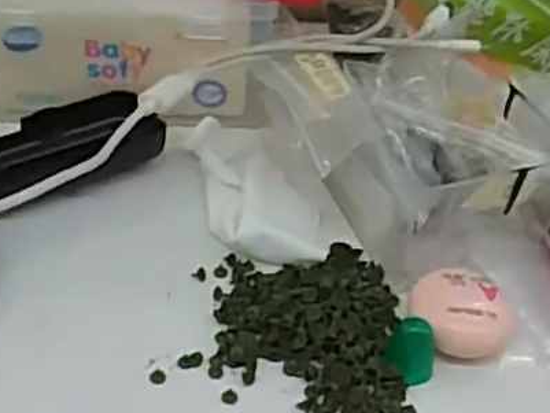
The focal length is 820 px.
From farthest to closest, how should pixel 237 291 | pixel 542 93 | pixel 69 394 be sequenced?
pixel 542 93 > pixel 237 291 > pixel 69 394

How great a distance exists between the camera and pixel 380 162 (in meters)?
0.399

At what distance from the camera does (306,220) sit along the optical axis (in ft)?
1.461

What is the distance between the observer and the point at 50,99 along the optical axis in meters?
0.488

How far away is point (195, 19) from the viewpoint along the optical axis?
1.498 feet

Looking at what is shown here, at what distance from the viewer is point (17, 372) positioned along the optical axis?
0.364 meters

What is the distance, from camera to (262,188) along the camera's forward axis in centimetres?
44.7

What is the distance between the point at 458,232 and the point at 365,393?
115 mm

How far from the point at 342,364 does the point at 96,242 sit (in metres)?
0.145

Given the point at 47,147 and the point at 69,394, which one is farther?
the point at 47,147

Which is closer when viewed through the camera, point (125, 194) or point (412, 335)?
point (412, 335)

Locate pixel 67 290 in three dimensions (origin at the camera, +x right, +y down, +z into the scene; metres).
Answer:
(-0.102, 0.041, 0.400)

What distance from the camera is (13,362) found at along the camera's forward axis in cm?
36.7

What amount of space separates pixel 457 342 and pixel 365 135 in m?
0.106

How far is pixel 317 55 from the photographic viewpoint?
1.438 ft

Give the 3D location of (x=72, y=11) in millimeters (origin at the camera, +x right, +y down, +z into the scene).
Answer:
(-112, -107, 453)

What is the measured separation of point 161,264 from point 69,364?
0.074 meters

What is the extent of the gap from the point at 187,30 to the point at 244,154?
75 millimetres

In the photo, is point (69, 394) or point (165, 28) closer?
point (69, 394)

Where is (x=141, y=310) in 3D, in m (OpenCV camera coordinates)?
(-0.065, 0.051, 0.396)

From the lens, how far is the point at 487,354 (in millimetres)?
380

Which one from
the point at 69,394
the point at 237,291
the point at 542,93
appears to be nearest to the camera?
the point at 69,394

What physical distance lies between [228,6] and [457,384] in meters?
0.231
